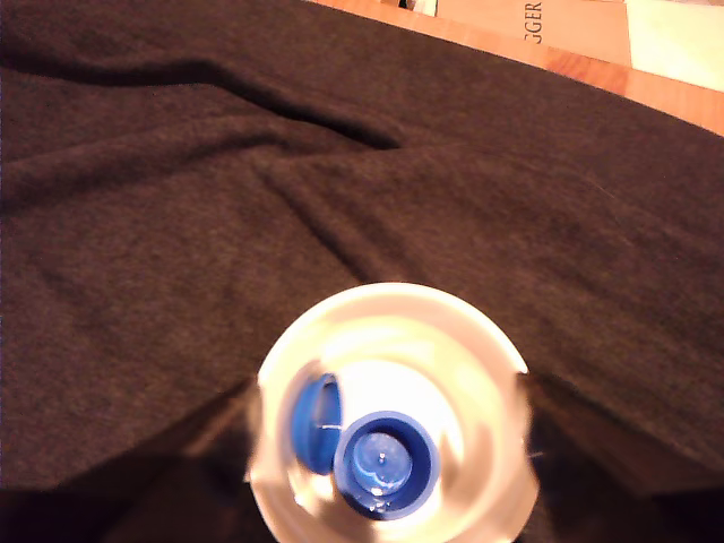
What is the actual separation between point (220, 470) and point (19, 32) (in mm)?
282

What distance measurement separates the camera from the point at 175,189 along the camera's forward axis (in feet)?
0.812

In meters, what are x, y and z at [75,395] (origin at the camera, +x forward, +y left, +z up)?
(0.215, 0.118, -0.051)

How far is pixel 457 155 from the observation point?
25.6cm

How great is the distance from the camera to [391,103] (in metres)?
0.267

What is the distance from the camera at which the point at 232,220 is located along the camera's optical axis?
9.59 inches

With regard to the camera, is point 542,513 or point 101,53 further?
point 101,53

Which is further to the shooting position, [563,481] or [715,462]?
[715,462]

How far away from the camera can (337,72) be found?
0.272 metres

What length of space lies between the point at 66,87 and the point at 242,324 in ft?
0.523

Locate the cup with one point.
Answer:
(499, 339)

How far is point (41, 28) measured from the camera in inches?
10.79

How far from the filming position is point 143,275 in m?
0.233

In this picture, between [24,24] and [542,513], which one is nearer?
[542,513]

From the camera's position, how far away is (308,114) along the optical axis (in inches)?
10.36

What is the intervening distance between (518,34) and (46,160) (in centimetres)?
44.7

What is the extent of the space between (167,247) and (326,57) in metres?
0.131

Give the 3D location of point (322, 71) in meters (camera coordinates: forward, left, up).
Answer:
(0.272, 0.020, 0.106)
